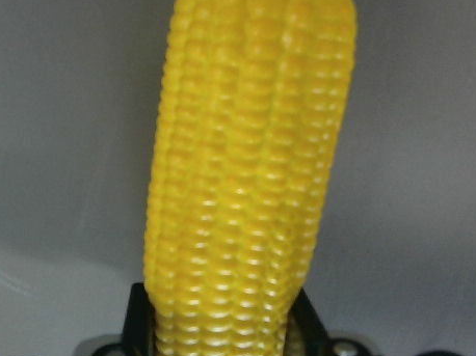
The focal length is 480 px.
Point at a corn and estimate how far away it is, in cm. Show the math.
Pixel: (252, 148)
Opposite edges: (153, 159), (327, 182)
Apparent size = √((327 − 153)² + (182 − 159)²) = 176 px
True size ≈ 4.6 cm
Distance = focal length × true size / apparent size = 480 × 4.6 / 176 = 12.5 cm
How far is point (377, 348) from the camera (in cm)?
17.8
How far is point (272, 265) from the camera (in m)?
0.124
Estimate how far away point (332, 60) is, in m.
0.116
